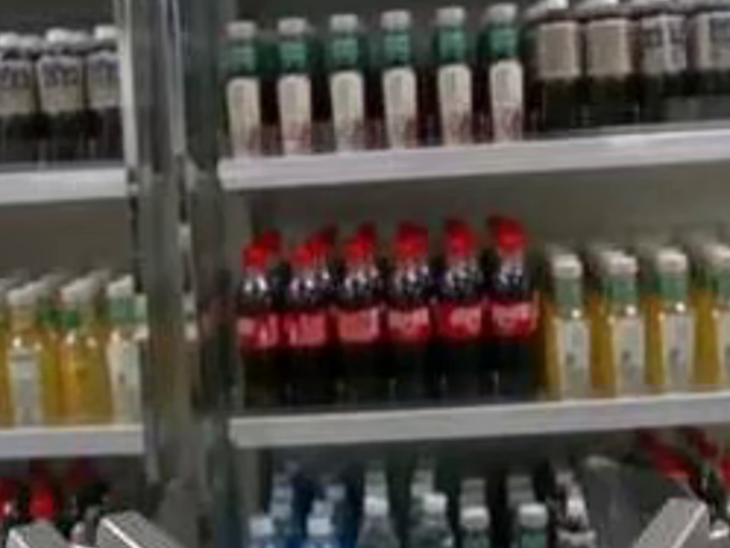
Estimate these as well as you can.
What's the z-distance of the spot at pixel <332, 139> from the camera? Roughly is fine.

1.4m

If you measured straight from the spot at pixel <458, 180> to the spot at pixel <461, 543> with a ruler, what would you get? Roughly is fine.

0.6m

Which sits closer to the camera, the spot at pixel <461, 347> or the spot at pixel <458, 180>, in this frame?

the spot at pixel <461, 347>

